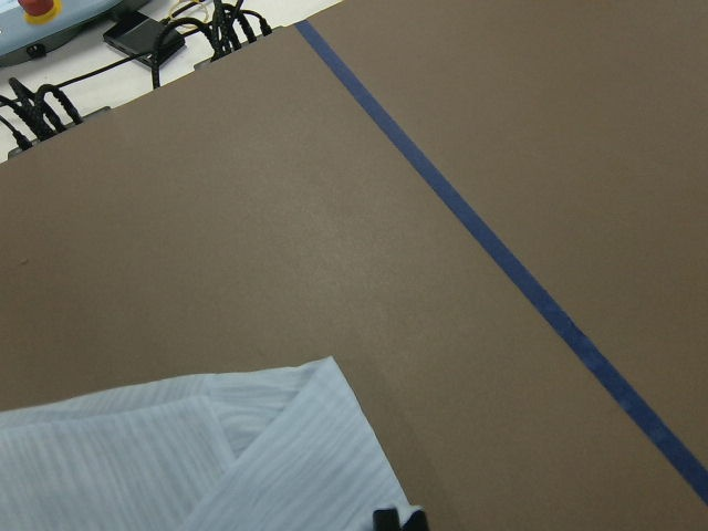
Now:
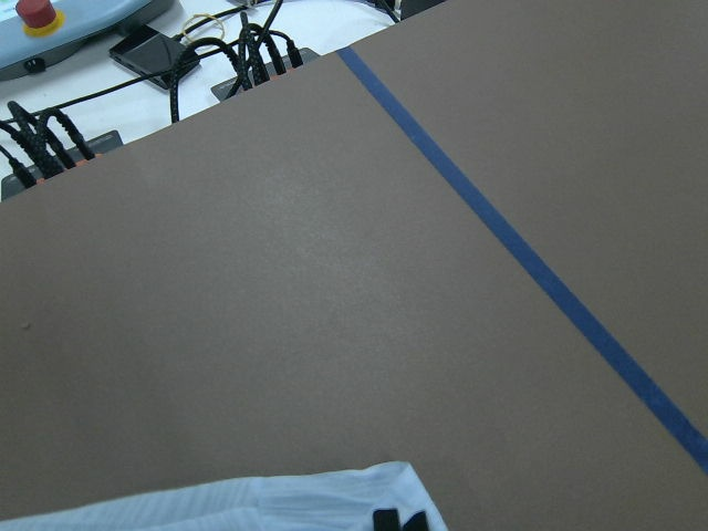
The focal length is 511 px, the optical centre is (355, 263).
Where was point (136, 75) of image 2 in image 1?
[125, 56]
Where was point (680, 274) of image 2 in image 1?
[582, 206]
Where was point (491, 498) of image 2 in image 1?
[402, 386]
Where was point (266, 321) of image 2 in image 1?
[223, 253]
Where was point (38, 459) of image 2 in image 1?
[33, 364]
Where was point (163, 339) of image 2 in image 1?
[137, 269]
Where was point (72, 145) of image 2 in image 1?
[69, 120]
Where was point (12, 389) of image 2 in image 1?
[13, 311]
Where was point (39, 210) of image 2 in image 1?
[35, 168]
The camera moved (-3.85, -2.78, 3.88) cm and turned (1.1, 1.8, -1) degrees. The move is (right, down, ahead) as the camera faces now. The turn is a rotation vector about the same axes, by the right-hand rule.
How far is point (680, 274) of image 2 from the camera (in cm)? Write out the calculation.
In image 1: (582, 206)
Lens distortion: small
With the camera's turn undone = (582, 206) rotated by (-1.1, -1.8, 1) degrees = (563, 220)
Parallax in x = 563 - 680 = -117 px
Pixels from centre = 563 - 355 = 208 px
Depth = (focal length · move right - pixels from centre · move ahead) / parallax = (511 · (-3.85) - 208 · 3.88) / (-117) = (-1967.35 - 807.04) / (-117) = -2774.39 / (-117) = 23.7 cm
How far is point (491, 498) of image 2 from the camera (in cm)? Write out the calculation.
In image 1: (402, 386)
Lens distortion: small
With the camera's turn undone = (402, 386) rotated by (-1.1, -1.8, 1) degrees = (384, 397)
Parallax in x = 384 - 491 = -107 px
Pixels from centre = 384 - 355 = 29 px
Depth = (focal length · move right - pixels from centre · move ahead) / parallax = (511 · (-3.85) - 29 · 3.88) / (-107) = (-1967.35 - 112.52) / (-107) = -2079.87 / (-107) = 19.4 cm
